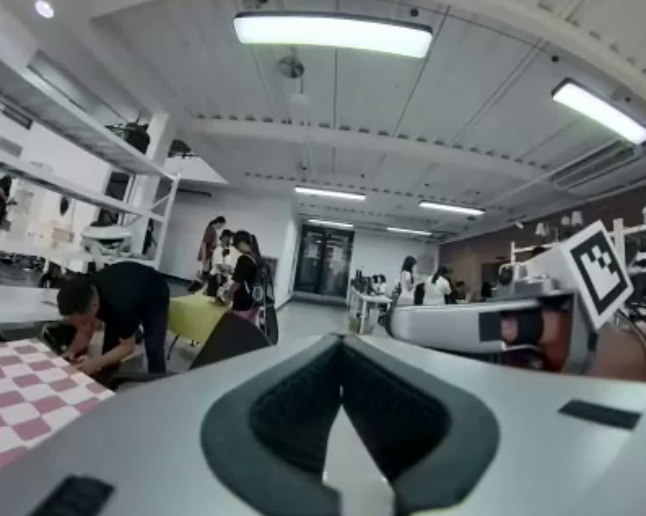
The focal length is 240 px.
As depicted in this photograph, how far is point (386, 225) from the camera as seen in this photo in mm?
4462

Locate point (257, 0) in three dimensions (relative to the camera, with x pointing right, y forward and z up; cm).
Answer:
(-44.3, 103.5, 162.0)

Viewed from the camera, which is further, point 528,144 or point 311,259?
point 311,259

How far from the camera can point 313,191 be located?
393.2 centimetres

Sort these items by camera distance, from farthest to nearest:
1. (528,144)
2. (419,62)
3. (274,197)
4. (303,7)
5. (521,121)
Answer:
(274,197) → (528,144) → (521,121) → (419,62) → (303,7)

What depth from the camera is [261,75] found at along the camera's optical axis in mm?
1811

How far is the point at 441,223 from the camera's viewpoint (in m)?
4.437

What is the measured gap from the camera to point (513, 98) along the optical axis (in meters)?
1.405

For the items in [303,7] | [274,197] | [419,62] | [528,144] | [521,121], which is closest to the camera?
[303,7]

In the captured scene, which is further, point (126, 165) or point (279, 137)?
point (279, 137)

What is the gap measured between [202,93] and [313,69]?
4.519 ft

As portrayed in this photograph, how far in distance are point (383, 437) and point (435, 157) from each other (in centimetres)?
297.9

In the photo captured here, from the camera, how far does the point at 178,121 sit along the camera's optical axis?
2.200 meters

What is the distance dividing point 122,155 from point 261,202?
9.528 feet

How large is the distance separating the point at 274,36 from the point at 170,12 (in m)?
1.014

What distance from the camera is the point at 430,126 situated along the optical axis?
6.927 feet

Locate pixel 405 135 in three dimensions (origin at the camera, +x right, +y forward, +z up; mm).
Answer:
(918, 2392, 1327)

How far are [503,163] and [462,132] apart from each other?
0.864 metres

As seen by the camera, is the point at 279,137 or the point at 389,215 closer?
the point at 279,137

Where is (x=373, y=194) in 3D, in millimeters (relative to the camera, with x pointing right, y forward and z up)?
(870, 4053, 1081)

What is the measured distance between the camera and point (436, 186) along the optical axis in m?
3.434

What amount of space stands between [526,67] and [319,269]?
3945 millimetres

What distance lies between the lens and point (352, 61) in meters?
1.488
